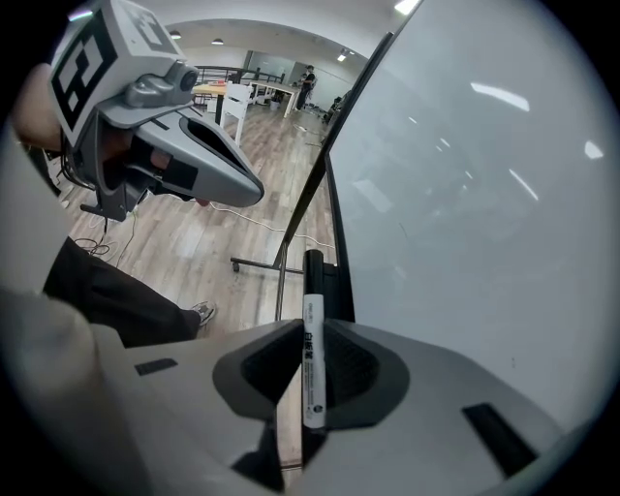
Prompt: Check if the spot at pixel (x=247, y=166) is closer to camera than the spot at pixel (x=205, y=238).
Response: yes

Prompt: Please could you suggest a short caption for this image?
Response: A gripper holds a marker beside a large whiteboard in a bright indoor room.

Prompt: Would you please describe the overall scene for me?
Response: This is a wide, fisheye-style view of an indoor room with a wood-look floor, with a gripper holding a pen-like item in the foreground. A large white board on a wheeled stand fills the right side, while a second grey gripper device with a black-and-white square pattern attached is on the left. Tables, a white chair and a standing person can be seen in the background.

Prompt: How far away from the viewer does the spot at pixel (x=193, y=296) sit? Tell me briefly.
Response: I'd say 71.3 cm.

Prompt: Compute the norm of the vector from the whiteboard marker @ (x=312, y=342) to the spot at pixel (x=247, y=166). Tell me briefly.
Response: Best guess: 15.9 cm.

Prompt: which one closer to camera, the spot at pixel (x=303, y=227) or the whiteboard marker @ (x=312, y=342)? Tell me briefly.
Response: Pretty sure it's the whiteboard marker @ (x=312, y=342).

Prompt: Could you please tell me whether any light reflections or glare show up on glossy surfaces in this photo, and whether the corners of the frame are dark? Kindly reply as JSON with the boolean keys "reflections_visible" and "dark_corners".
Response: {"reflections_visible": true, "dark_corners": true}

